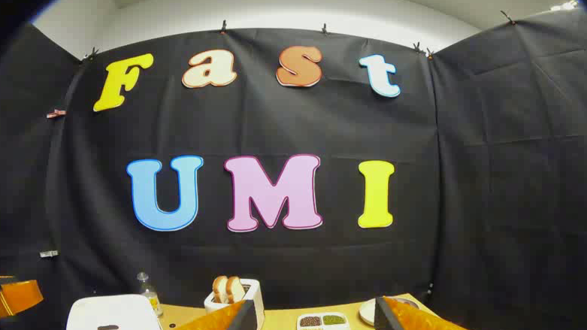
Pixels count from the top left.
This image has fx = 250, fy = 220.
pixel (x=425, y=155) distance to camera: 1.048 meters
range pixel (x=301, y=168) to pixel (x=132, y=110): 0.759 meters
pixel (x=353, y=243) depth (from camera): 0.896 meters
depth to pixel (x=476, y=169): 0.854 meters
pixel (x=301, y=168) depth from viewpoint: 0.924 meters
